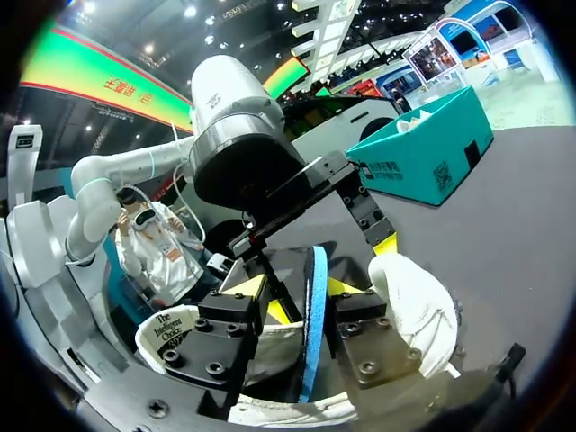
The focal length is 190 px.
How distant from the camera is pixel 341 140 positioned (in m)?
2.476

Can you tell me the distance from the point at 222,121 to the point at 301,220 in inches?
27.44

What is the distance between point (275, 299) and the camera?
149mm

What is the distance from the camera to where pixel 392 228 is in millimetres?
118

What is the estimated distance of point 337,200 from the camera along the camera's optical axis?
71.6 centimetres

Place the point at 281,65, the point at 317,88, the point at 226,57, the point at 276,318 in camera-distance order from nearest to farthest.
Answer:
the point at 276,318
the point at 226,57
the point at 281,65
the point at 317,88

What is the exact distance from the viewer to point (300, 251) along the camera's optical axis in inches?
19.95

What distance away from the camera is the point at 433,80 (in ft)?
13.550

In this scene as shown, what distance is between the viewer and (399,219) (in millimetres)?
326

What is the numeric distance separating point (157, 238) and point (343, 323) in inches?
51.00

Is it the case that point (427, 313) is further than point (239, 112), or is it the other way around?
point (239, 112)

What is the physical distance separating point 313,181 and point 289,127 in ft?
8.793

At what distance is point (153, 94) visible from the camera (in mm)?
3860

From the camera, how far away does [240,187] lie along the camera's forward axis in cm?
13.0

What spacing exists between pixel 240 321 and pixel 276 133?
0.394 feet

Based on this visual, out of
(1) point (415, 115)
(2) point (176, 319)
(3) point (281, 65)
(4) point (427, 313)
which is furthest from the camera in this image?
(3) point (281, 65)

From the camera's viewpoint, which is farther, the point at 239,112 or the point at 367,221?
the point at 239,112

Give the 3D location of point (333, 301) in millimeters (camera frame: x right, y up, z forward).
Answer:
(19, -43, 78)

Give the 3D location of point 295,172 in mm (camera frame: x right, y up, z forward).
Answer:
(3, 28, 149)

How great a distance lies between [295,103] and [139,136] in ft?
17.485

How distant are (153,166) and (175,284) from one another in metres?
0.838

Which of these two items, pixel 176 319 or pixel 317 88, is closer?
pixel 176 319

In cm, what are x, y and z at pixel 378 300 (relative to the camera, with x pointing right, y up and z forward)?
(4.1, -4.4, 7.6)
